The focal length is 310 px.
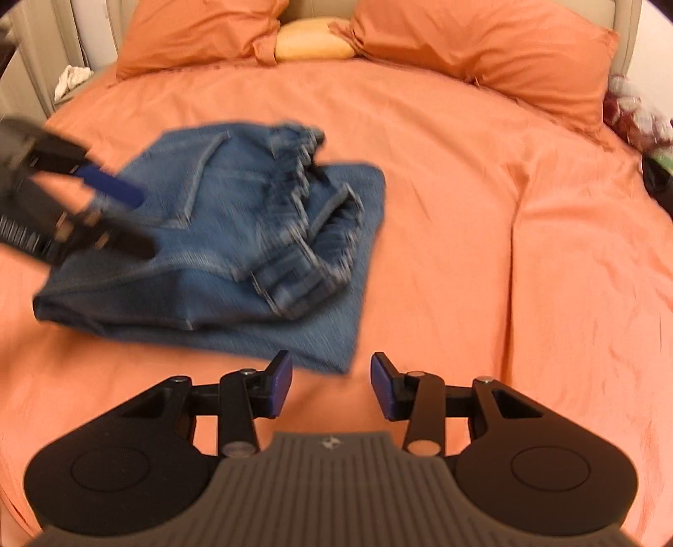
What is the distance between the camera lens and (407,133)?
0.387 metres

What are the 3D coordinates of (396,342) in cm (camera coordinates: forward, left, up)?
(23.4, -4.7, -4.6)

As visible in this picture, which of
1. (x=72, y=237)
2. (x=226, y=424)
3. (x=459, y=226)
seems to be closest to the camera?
(x=226, y=424)

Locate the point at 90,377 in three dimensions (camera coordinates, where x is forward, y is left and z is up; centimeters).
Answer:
(21.0, 22.3, -8.5)

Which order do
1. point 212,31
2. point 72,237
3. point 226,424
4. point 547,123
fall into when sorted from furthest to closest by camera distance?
point 212,31, point 547,123, point 72,237, point 226,424

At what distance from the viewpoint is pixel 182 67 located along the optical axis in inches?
25.70

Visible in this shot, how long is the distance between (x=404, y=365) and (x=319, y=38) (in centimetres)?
72.1

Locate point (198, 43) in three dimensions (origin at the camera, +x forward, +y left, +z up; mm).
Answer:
(580, 358, 627)

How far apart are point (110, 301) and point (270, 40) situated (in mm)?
711

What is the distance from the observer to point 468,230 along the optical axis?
293mm

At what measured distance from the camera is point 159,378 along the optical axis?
0.729 ft

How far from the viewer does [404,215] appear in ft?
0.994

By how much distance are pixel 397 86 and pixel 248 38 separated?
1.342 feet

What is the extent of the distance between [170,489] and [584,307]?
336mm

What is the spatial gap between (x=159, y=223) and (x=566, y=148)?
607mm

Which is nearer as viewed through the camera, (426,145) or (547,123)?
(426,145)

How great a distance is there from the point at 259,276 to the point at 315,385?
89mm

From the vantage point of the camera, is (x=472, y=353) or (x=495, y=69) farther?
(x=495, y=69)

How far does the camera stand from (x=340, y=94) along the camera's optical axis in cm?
46.3

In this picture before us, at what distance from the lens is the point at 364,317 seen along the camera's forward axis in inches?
9.69

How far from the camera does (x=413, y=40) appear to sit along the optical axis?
49.9cm

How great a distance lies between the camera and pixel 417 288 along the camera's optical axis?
25.9 cm

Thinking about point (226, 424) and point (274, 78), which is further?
point (274, 78)
